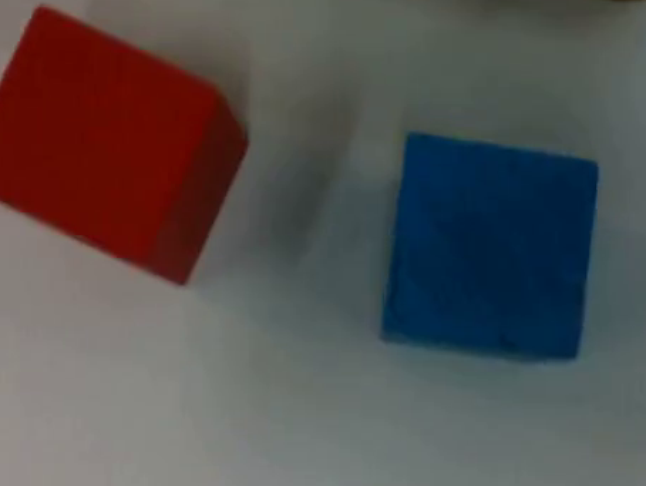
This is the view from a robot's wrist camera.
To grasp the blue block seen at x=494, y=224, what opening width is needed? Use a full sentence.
For the blue block seen at x=494, y=224, the width is 4.8 centimeters.
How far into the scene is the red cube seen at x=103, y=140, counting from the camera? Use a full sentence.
The red cube seen at x=103, y=140 is at a depth of 21.3 centimeters.
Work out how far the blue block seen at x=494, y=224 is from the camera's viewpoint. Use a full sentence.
The blue block seen at x=494, y=224 appears at a camera distance of 21.5 centimeters.
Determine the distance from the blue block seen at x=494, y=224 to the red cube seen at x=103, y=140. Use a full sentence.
The distance separating the blue block seen at x=494, y=224 and the red cube seen at x=103, y=140 is roughly 9.8 centimeters.
